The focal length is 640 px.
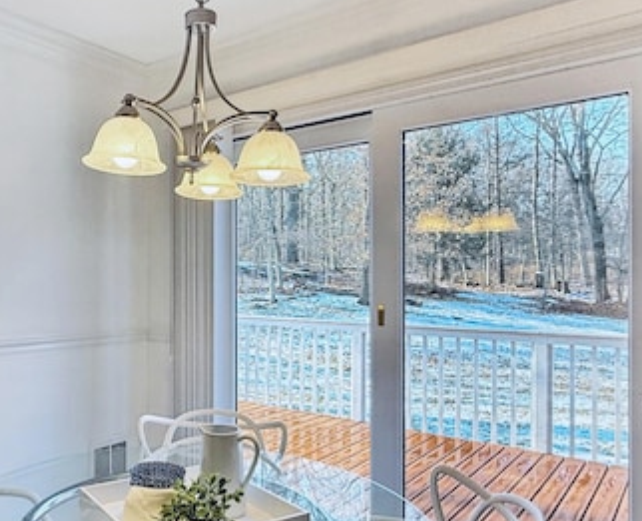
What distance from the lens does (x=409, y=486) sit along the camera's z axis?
2559 mm

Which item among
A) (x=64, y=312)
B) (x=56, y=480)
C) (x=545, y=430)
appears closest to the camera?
(x=56, y=480)

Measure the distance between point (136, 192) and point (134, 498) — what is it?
6.83ft

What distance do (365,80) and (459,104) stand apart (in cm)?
38

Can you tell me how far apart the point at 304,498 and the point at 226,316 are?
1.40m

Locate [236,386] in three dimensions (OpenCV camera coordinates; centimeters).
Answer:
(-43, 62, 307)

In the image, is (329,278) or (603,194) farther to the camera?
(329,278)

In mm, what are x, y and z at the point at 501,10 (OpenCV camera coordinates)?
(593, -837, 2338)

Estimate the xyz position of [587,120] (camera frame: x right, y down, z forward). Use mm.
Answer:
(844, -442, 2241)

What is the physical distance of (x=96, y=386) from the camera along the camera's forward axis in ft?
9.78

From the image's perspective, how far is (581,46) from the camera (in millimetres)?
2165

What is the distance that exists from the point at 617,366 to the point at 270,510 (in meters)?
1.26

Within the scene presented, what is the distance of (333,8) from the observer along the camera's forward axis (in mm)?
2660

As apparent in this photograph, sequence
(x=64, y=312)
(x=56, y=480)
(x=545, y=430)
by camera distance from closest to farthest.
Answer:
1. (x=56, y=480)
2. (x=545, y=430)
3. (x=64, y=312)

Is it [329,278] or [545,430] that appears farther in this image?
[329,278]

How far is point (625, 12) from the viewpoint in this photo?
6.84ft

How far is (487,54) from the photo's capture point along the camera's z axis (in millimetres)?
2311

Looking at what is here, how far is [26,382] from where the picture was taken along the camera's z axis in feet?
8.74

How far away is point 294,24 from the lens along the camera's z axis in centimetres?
279

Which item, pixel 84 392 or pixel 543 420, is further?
pixel 84 392

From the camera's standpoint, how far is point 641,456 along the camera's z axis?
2037 millimetres

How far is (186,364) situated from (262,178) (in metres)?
1.74

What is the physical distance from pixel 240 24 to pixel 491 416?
1.93m
